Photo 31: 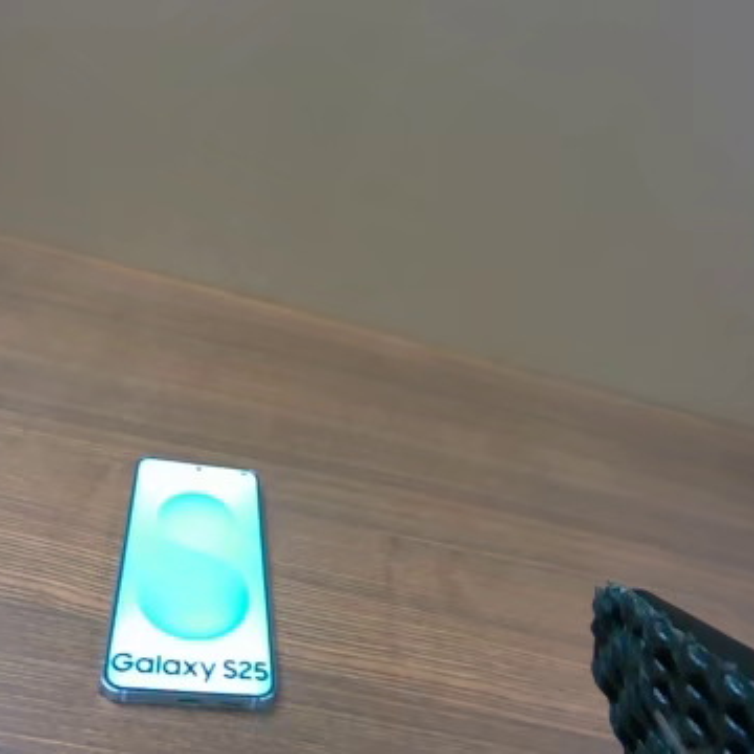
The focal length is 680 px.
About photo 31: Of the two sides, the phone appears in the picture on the left.
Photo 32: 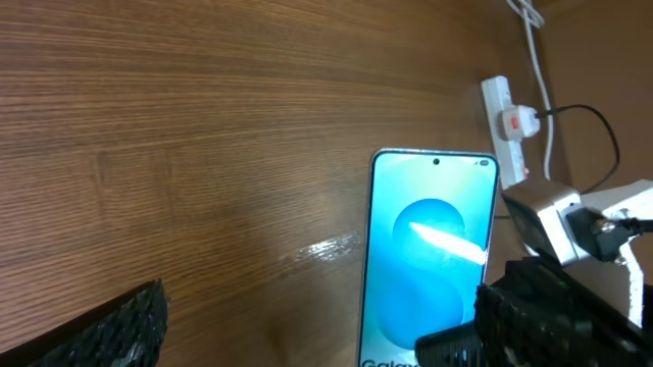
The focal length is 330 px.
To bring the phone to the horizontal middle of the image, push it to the left.
